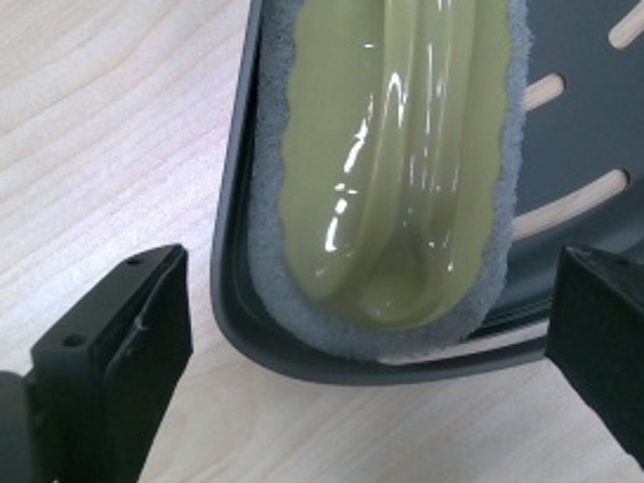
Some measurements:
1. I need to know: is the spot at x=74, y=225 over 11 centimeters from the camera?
Yep.
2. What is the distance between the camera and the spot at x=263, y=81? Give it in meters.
About 0.148 meters.
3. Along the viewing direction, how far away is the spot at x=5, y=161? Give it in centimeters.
About 16.9 centimeters.
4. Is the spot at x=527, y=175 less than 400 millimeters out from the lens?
Yep.
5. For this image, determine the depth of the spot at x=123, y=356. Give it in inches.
About 2.8 inches.
